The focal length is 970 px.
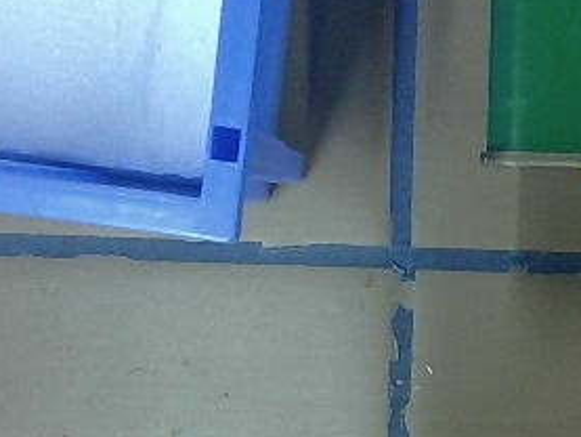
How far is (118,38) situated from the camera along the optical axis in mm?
423

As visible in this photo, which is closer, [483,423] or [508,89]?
[508,89]

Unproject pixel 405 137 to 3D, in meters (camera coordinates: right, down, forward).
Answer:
(0.051, -0.036, 0.438)

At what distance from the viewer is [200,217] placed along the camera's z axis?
305 millimetres

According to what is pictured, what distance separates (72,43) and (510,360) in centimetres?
23.0

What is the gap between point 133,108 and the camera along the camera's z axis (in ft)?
1.381

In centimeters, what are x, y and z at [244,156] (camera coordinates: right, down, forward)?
(-1.4, -1.8, 30.5)

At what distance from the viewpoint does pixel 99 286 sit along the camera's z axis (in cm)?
45.6

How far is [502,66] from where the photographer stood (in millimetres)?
360

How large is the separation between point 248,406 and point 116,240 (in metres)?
0.095

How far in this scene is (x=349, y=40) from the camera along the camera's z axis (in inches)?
17.38

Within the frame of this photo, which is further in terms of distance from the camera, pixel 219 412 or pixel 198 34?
pixel 219 412

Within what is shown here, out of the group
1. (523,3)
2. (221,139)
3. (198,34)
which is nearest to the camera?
(221,139)

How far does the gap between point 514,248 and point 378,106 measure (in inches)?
3.47

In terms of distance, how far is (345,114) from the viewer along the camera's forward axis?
0.442m

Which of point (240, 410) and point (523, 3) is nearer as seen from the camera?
point (523, 3)

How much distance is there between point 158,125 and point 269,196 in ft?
0.193

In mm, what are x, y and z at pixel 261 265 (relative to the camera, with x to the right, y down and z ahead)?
(-13, 22, 447)

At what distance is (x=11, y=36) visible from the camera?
0.430 m

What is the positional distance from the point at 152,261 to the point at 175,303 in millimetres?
21

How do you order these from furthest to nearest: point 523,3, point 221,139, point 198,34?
point 198,34, point 523,3, point 221,139

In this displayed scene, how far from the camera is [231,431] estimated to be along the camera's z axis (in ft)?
1.472

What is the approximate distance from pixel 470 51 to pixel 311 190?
3.69 inches
